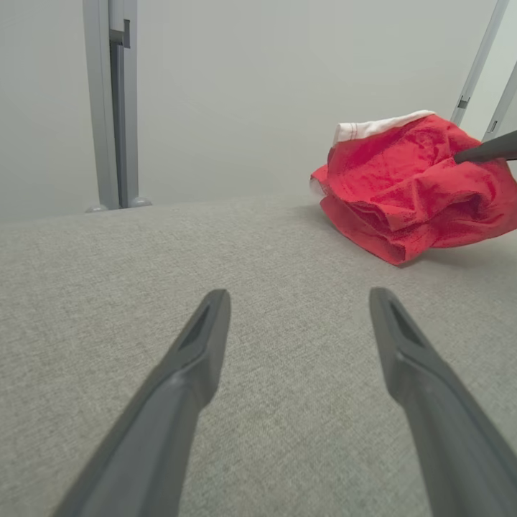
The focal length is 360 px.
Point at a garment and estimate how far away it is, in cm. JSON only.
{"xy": [415, 189], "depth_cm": 30.5}
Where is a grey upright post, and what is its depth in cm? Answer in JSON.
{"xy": [104, 100], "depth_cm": 49.3}
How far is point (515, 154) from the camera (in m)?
0.301
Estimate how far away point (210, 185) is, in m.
0.686
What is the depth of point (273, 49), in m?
0.620
